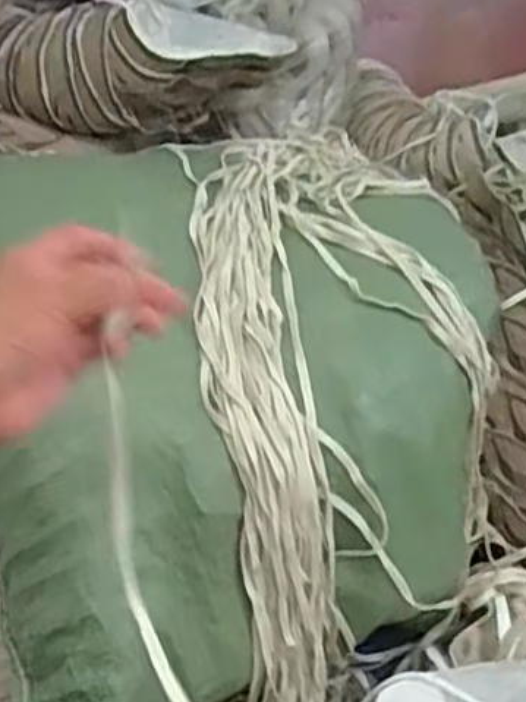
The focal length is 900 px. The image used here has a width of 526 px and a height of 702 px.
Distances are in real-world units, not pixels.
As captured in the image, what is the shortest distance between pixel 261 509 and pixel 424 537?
15.3 cm

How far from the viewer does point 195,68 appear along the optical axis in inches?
41.71

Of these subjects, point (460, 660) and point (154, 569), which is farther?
point (460, 660)

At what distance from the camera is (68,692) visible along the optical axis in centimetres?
67.8

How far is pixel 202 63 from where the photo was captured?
1057mm

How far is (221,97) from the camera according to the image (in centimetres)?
118.3

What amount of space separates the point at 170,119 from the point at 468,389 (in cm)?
54.5

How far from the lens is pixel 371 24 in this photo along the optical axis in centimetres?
222.1

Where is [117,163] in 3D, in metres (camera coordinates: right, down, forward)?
(-0.159, -0.204, 0.983)

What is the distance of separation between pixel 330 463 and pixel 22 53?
706mm

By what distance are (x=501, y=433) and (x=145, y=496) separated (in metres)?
0.405

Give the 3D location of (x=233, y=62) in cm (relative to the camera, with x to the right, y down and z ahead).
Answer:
(-3.6, -34.0, 108.3)

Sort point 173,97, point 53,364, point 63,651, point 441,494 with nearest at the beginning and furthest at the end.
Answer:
1. point 53,364
2. point 63,651
3. point 441,494
4. point 173,97

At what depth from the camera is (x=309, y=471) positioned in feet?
2.414

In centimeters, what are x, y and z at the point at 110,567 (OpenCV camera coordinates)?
(-11.8, 16.8, 68.4)

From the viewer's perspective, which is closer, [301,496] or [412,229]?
[301,496]

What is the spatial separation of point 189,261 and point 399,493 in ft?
0.923

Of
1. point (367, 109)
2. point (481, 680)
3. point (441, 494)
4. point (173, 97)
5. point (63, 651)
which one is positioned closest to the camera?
point (63, 651)

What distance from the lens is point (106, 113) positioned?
3.734 ft

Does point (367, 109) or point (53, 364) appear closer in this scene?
point (53, 364)

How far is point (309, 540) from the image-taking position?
2.445 ft

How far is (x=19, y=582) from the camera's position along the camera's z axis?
28.56 inches

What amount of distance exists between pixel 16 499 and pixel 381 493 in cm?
30.0
